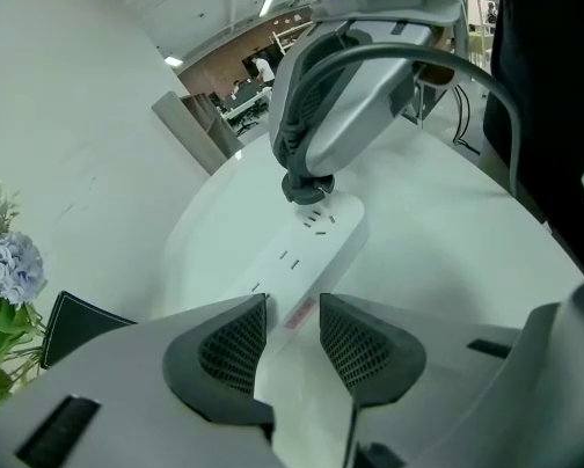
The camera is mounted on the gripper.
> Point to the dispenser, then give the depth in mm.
Not in this picture.
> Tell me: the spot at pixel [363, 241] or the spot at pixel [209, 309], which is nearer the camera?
The spot at pixel [209, 309].
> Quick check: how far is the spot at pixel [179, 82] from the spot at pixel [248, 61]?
Approx. 3785 mm.
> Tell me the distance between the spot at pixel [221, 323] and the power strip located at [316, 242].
Approx. 80 mm.
